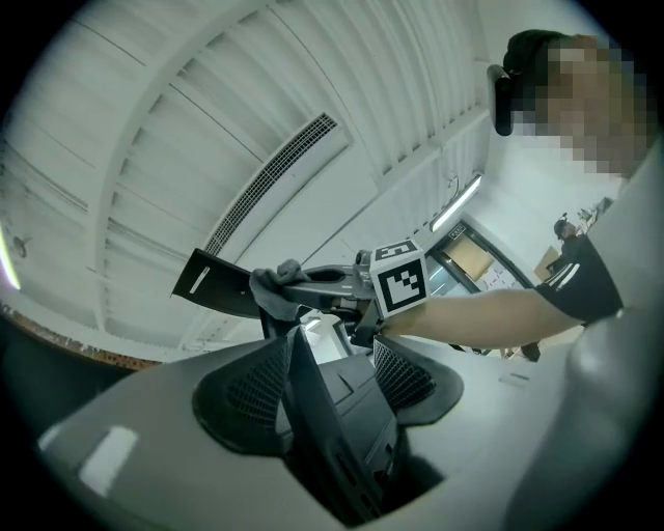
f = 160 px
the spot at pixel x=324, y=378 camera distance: 0.335m
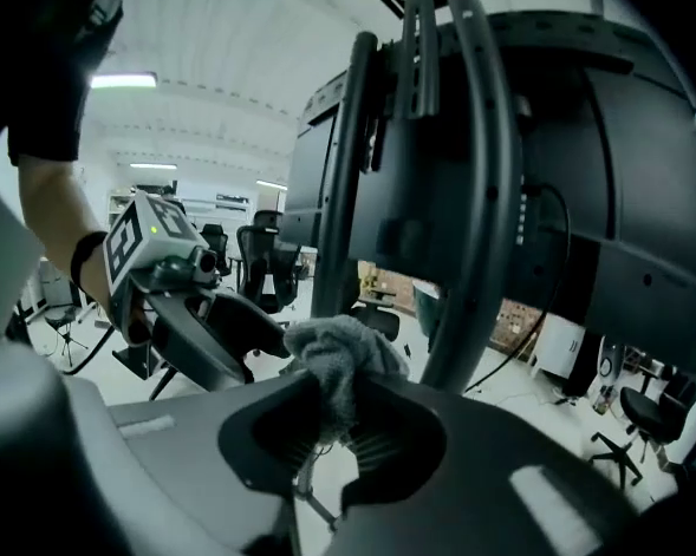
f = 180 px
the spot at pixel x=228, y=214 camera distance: 4.176m
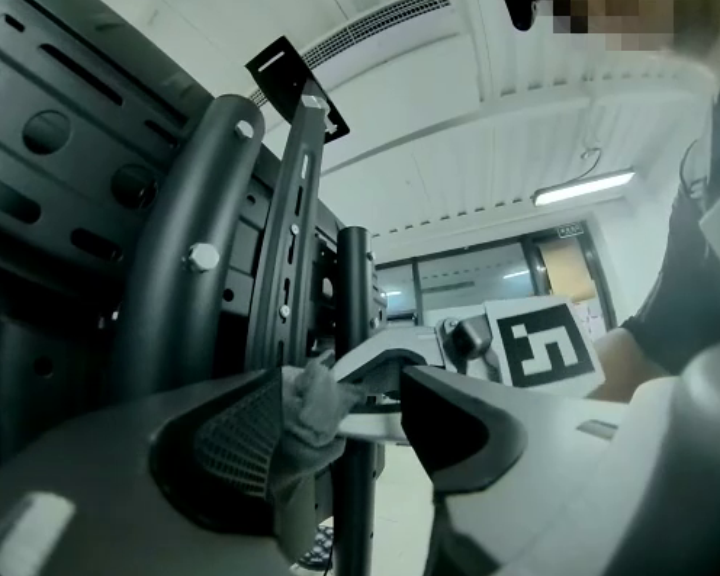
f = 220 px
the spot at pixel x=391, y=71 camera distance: 0.829m
